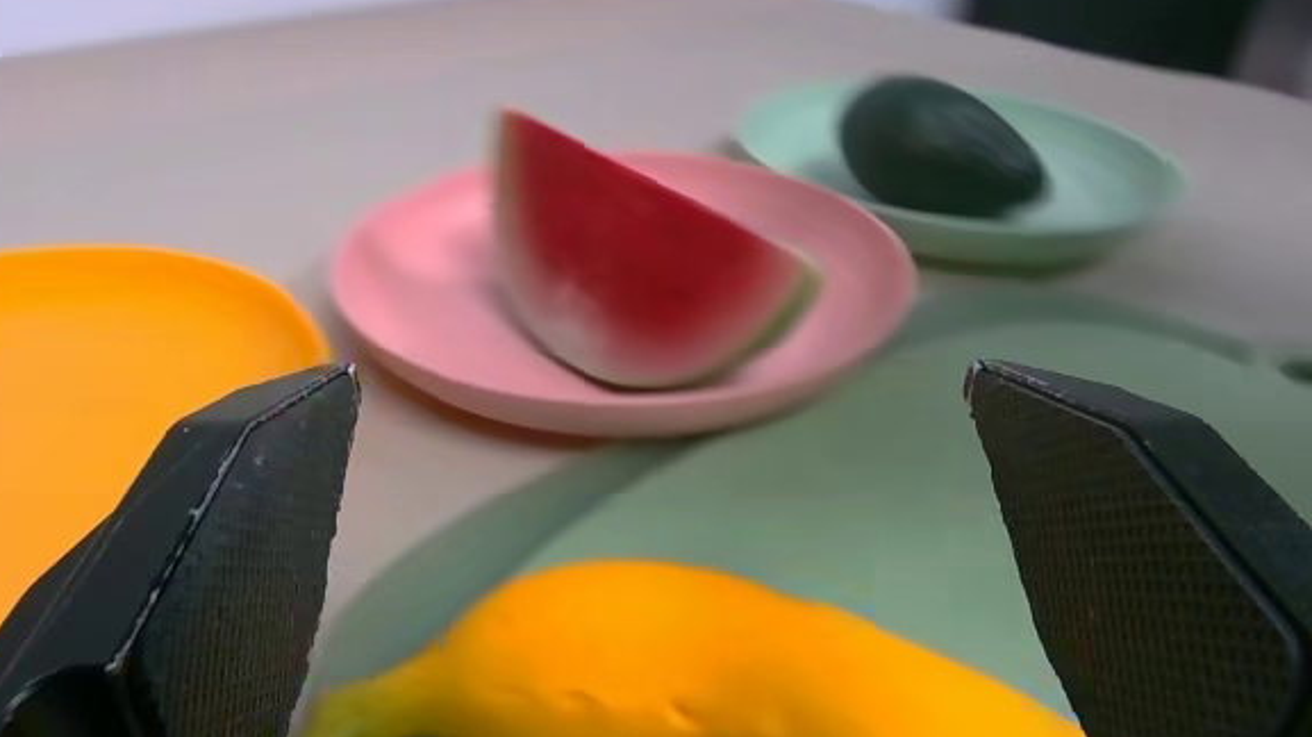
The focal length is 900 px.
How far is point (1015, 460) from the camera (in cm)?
9.3
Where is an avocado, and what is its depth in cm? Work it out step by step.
Location: (926, 146)
Endpoints: (841, 132), (1037, 160)
Size in the image = √((1037 - 841)² + (160 - 132)²) = 198 px
Actual size ≈ 8.1 cm
Distance from the camera = focal length × actual size / size in the image = 900 × 8.1 / 198 = 36.8 cm
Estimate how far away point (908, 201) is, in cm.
38.2
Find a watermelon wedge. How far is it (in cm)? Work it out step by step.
Location: (637, 283)
Endpoints: (576, 369), (667, 189)
Size in the image = √((667 - 576)² + (369 - 189)²) = 202 px
Actual size ≈ 6.3 cm
Distance from the camera = focal length × actual size / size in the image = 900 × 6.3 / 202 = 28.1 cm
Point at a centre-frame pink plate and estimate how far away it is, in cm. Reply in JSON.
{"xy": [414, 290], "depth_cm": 31.6}
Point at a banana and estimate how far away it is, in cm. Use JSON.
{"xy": [703, 692], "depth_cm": 15.2}
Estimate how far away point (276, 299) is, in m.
0.29
